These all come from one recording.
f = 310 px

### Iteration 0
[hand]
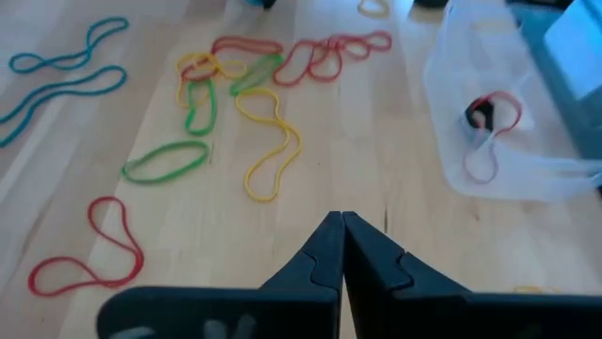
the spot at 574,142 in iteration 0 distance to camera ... 0.337 m

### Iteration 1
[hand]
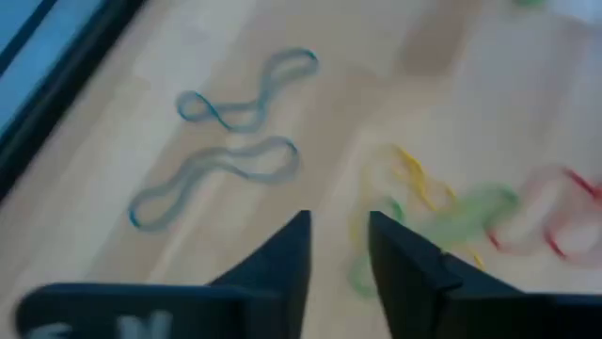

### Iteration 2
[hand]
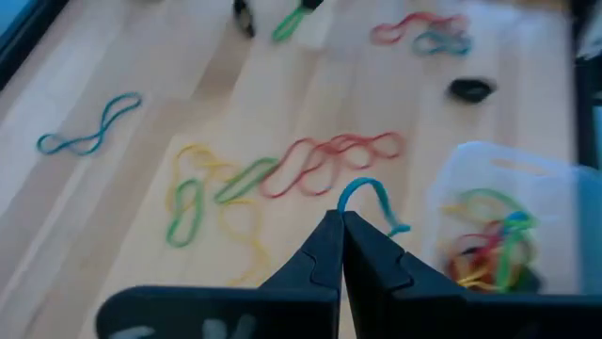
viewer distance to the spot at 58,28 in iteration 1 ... 0.272 m
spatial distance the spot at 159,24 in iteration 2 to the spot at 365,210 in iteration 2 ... 0.382 m
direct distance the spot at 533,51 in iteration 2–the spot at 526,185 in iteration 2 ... 0.203 m
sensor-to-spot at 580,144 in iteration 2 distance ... 0.361 m
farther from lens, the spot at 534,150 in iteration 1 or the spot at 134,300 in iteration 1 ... the spot at 534,150 in iteration 1
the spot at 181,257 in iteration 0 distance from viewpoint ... 0.238 m
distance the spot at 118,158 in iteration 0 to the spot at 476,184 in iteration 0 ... 0.340 m
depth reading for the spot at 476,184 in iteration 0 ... 0.298 m
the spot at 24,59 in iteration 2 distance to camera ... 0.406 m
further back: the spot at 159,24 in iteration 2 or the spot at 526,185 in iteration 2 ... the spot at 159,24 in iteration 2
